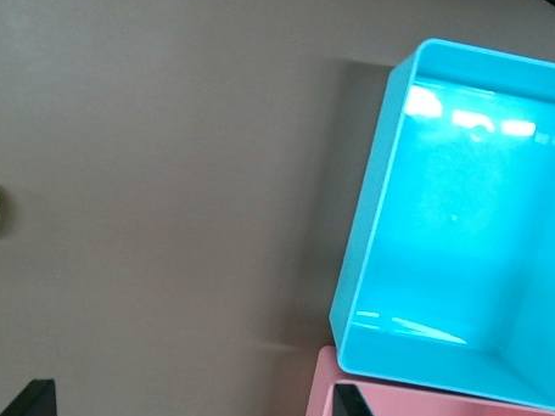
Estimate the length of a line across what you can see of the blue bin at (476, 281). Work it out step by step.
Physical size ≈ 32.5 cm
Edges: (453, 389), (523, 57)
Size in the image = √((523 − 453)² + (389 − 57)²) = 339 px
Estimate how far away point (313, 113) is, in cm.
52.2
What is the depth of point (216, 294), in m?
0.560
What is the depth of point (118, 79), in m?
0.517
